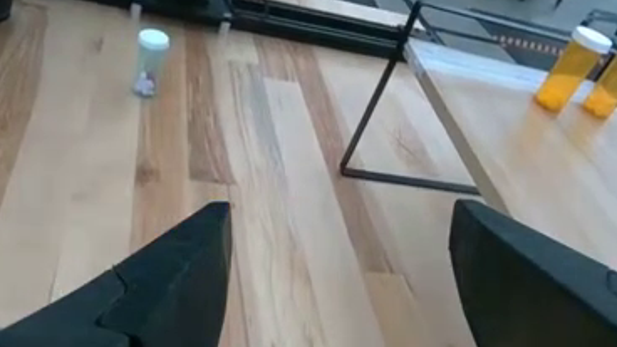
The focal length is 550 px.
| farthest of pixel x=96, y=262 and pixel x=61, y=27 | Pixel x=61, y=27. |
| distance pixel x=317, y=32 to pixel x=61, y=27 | 32.1 cm. |
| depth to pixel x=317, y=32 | 71.3 cm. |
